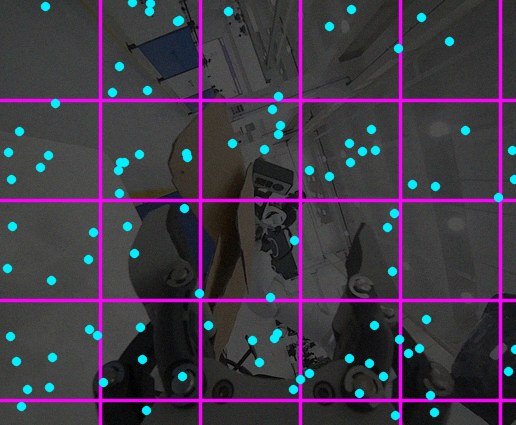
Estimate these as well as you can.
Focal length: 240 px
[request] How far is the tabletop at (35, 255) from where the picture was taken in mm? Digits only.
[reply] 418
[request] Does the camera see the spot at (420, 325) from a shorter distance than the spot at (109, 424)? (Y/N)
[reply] N
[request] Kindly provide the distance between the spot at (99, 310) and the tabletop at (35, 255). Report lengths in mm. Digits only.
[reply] 168
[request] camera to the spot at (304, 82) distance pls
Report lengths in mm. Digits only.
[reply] 5667
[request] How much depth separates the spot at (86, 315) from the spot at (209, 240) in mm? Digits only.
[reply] 1253
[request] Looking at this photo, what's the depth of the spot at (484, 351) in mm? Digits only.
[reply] 400
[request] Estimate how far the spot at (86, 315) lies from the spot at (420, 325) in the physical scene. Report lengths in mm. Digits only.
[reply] 6823
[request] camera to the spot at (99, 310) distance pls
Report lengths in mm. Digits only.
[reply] 506
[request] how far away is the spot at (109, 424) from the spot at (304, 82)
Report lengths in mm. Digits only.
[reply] 6520
